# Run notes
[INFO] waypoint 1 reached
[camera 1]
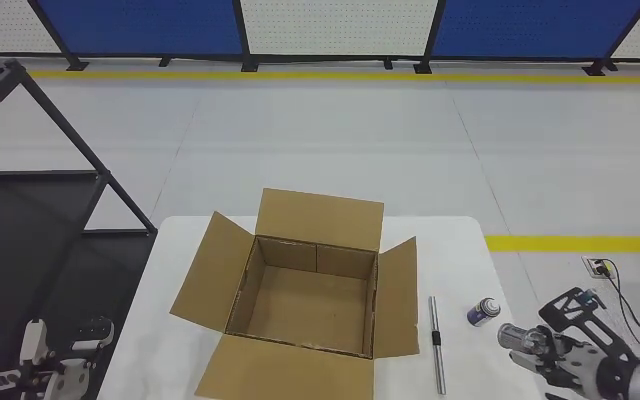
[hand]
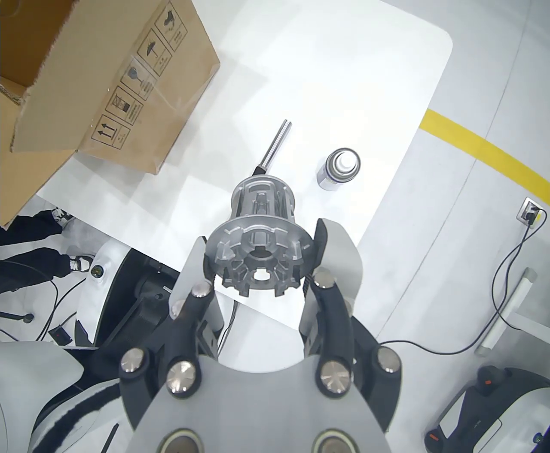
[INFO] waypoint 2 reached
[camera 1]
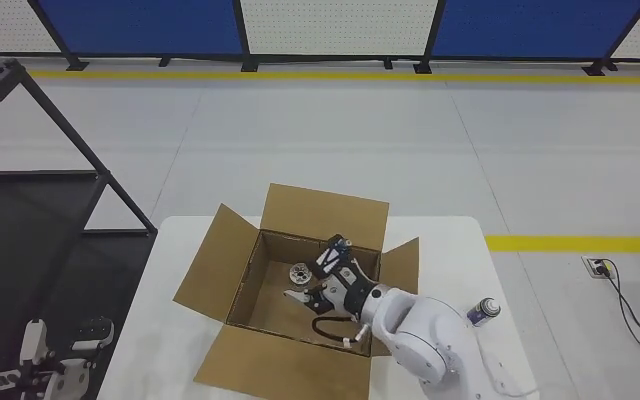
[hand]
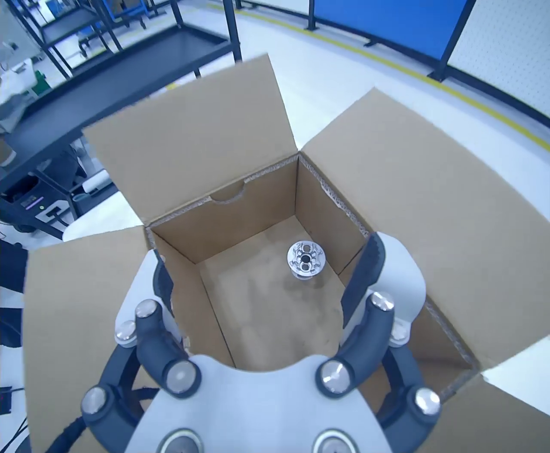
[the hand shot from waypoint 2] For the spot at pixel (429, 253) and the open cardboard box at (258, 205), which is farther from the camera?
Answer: open cardboard box at (258, 205)
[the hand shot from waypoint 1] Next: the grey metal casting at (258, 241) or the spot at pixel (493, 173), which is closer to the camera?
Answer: grey metal casting at (258, 241)
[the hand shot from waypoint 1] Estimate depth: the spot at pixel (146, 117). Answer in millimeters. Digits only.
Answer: 293
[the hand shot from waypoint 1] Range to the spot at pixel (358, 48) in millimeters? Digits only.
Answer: 339
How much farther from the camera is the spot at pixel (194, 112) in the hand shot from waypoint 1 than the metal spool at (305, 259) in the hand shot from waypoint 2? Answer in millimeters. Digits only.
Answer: 51
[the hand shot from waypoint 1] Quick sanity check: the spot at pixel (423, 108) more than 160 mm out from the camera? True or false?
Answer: true
